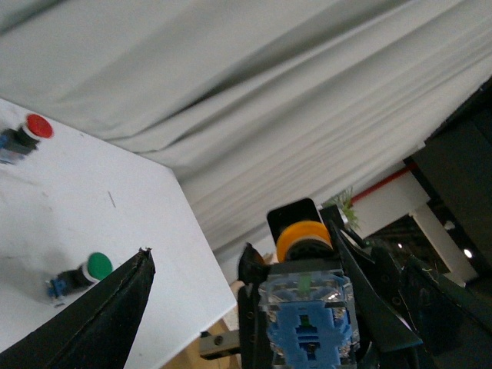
vertical offset of the block located at <307, 323> from the tool axis in the gripper's frame in centimeters?
Answer: down 2.8
Lateral offset, tool tip to the block located at <307, 323> in centimeters?
Answer: right 1.3
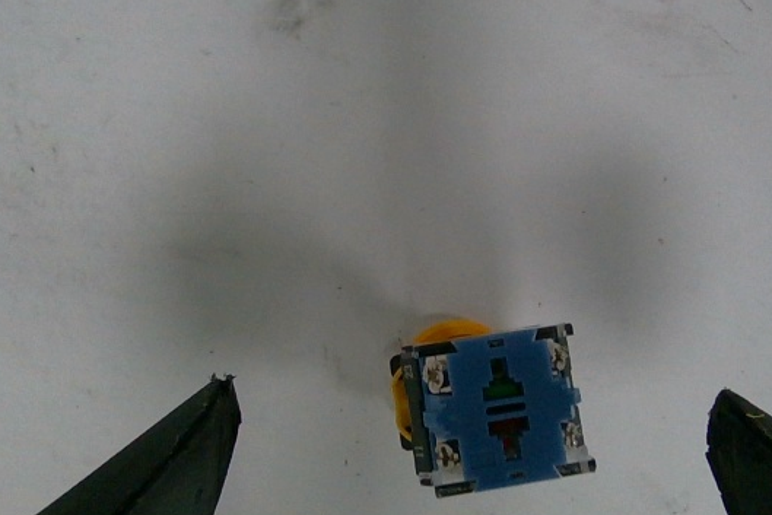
vertical offset of the blue block located at <502, 407> from the tool axis in the gripper's frame in centimeters?
Answer: down 1.4
Lateral offset, tool tip to the blue block located at <502, 407> in centimeters?
Answer: right 0.9
